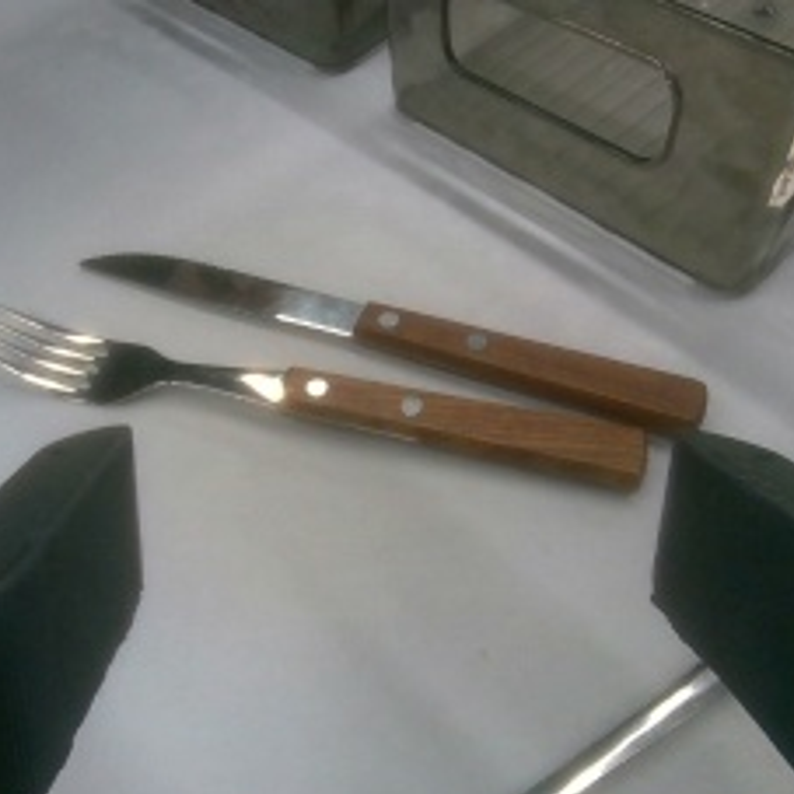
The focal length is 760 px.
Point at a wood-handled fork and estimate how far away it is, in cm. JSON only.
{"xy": [89, 369], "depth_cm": 24.2}
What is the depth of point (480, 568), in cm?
19.1
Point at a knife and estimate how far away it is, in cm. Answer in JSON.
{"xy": [652, 397], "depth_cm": 19.8}
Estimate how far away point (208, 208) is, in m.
0.277
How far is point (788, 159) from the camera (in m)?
0.183
